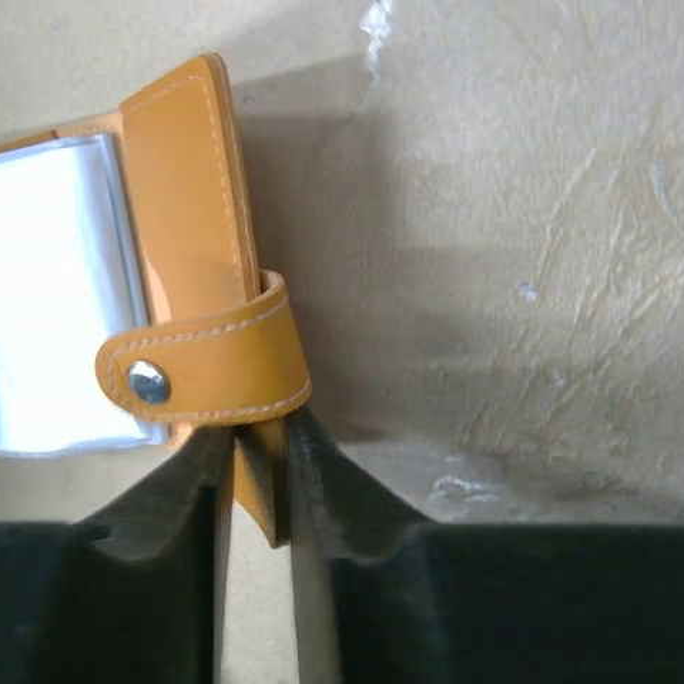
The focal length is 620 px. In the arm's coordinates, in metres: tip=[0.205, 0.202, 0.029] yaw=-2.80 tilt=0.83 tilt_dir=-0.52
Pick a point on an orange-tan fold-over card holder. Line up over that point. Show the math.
Orange-tan fold-over card holder: pixel (218, 342)
Where the gripper would land: (306, 389)
Error right in the picture ≈ 0.008 m, ignoring height (the point only appears left of the landing spot because of the viewpoint)
Error up in the picture ≈ 0.027 m
Picture right, in the arm's axes = (cos(yaw), sin(yaw)) = (cos(-2.80), sin(-2.80)) = (-0.942, -0.335)
Picture up, in the arm's axes = (-sin(yaw), cos(yaw)) = (0.335, -0.942)
Move = error right × picture right + error up × picture up = 0.008 × (-0.942, -0.335) + 0.027 × (0.335, -0.942) = (0.002, -0.028) m
Goal = tip + move = (0.205, 0.202) + (0.002, -0.028) = (0.207, 0.174) m
Length of the move = √(0.002² + (-0.028)²) = 0.028 m
Lined up to begin with (within 0.02 m)? 0.028 ≥ 0.02, so no
